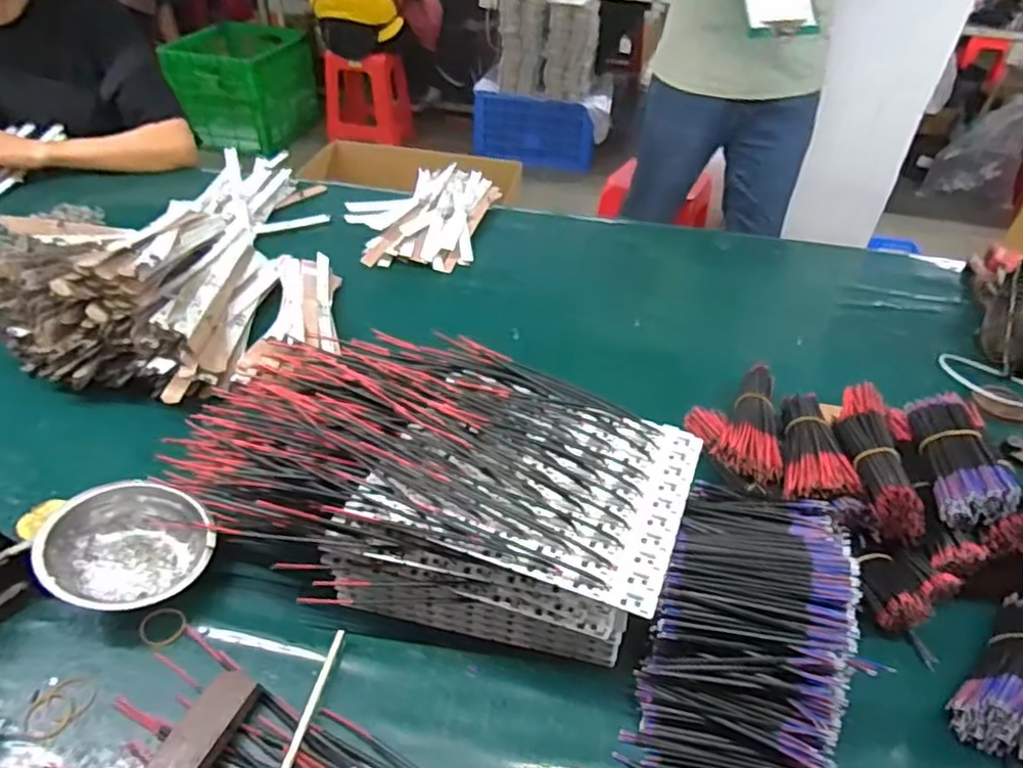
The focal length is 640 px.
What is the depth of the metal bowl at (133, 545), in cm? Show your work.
Endpoints: (29, 545), (216, 545)
Physical span ≈ 16.1 cm
Span in pixels = 216 - 29 = 187 px
Distance = focal length * physical span / span in pixels = 640 * 16.1 / 187 = 55.1 cm
